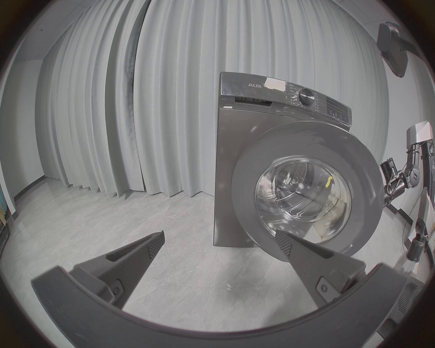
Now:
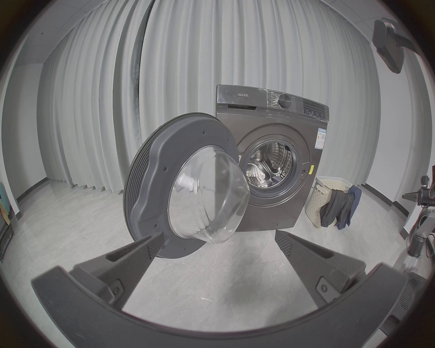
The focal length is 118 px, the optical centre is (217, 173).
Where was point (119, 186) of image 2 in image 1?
[112, 188]
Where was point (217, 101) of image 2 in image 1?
[221, 93]
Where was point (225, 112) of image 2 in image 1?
[229, 108]
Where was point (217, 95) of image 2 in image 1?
[221, 86]
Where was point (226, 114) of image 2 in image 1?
[231, 110]
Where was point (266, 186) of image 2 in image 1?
[276, 199]
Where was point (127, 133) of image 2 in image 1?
[121, 132]
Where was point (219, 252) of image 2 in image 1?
[218, 271]
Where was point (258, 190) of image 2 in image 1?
[266, 204]
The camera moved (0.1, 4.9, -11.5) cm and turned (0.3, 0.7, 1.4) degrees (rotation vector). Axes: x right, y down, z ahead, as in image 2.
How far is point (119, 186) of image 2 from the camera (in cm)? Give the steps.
In image 1: (112, 188)
Lens distortion: too large to triangulate
Depth ≈ 100.5 cm
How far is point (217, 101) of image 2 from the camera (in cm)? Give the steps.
In image 1: (221, 93)
Lens distortion: too large to triangulate
Depth ≈ 43.2 cm
